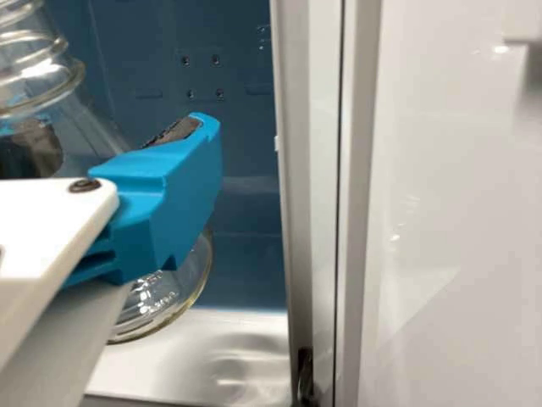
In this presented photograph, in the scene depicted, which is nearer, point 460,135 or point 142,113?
point 460,135

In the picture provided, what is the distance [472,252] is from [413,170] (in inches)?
0.99

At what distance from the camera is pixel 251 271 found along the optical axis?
0.35 metres

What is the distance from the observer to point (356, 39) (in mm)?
105

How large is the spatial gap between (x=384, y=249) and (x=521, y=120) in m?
0.06

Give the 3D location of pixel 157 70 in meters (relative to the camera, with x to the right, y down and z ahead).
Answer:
(-0.105, -0.128, 0.358)

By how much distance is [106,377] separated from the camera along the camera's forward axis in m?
0.26

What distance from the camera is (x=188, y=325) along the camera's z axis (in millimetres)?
297

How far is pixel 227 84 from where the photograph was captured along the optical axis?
35.3 centimetres

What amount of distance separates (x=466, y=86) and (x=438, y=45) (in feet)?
0.04

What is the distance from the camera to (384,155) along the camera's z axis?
0.11 m

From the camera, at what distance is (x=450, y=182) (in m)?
0.09

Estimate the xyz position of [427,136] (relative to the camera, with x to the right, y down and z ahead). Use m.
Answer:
(0.039, -0.017, 0.091)

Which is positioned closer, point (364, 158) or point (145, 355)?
point (364, 158)

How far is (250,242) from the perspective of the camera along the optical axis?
1.331 ft

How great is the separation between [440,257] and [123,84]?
35.6 centimetres

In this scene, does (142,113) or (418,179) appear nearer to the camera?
(418,179)

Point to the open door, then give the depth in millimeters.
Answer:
(440,204), 91 millimeters
